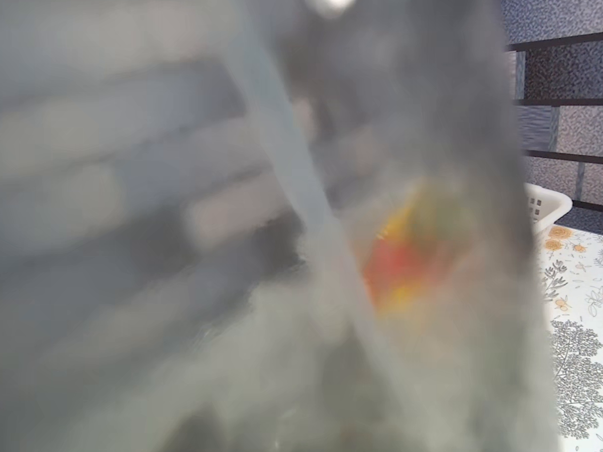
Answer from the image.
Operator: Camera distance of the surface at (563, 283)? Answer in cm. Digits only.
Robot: 45.0
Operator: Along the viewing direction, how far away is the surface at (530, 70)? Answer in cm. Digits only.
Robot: 56.7
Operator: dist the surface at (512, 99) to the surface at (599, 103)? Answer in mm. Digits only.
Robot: 136
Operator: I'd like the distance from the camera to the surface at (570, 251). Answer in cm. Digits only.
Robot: 49.6
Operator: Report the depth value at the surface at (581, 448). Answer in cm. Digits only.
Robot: 28.1
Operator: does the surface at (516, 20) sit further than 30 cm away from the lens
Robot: Yes
